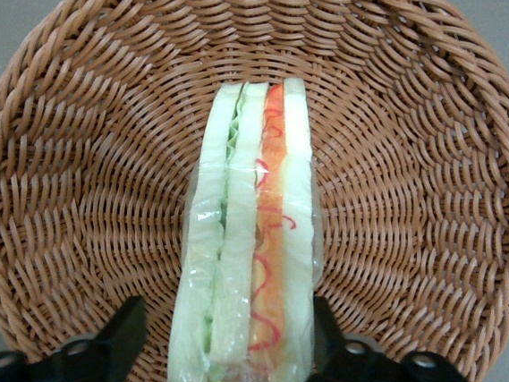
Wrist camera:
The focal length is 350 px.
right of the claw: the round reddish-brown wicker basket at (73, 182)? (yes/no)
No.

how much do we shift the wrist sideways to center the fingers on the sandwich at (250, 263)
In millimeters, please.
Right: 10 millimeters.

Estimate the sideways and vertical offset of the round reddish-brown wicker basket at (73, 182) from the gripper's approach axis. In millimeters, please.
Left: 100 millimeters, up: 52 millimeters.

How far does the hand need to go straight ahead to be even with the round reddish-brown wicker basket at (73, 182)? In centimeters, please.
6.1 centimeters.

